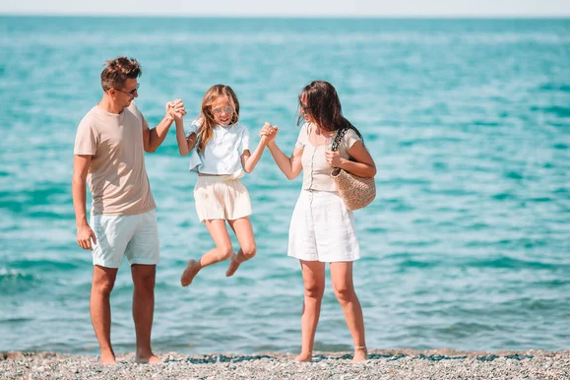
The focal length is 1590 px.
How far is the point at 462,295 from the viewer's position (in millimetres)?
19453

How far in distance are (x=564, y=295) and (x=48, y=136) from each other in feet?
98.4

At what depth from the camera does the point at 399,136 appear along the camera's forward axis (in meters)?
48.3

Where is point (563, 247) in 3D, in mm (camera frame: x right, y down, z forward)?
(4141, 856, 23675)

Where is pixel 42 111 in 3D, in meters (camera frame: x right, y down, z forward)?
(-8.66, -2.80, 56.98)

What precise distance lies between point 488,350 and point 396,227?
39.5ft

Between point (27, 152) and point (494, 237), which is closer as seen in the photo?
point (494, 237)

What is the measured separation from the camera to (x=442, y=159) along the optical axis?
133ft

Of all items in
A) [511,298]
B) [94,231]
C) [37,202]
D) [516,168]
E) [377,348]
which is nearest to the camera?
[94,231]

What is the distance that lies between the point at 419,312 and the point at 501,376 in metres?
8.01

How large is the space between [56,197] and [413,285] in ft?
44.2

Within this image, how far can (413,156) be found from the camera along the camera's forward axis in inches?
1668

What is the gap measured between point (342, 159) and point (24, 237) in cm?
1587

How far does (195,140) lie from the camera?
38.0 feet

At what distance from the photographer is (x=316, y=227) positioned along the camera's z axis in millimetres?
11244

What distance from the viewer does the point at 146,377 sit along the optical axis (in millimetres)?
10488

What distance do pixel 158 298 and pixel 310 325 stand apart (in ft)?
26.1

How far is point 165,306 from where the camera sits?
18940 millimetres

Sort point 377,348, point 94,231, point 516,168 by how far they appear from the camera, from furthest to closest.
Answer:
1. point 516,168
2. point 377,348
3. point 94,231

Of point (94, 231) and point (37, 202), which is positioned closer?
point (94, 231)

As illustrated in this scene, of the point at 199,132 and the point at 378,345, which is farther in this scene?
the point at 378,345

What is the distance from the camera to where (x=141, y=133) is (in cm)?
1102

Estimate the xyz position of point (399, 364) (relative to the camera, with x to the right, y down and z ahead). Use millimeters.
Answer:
(793, 1213, 11058)
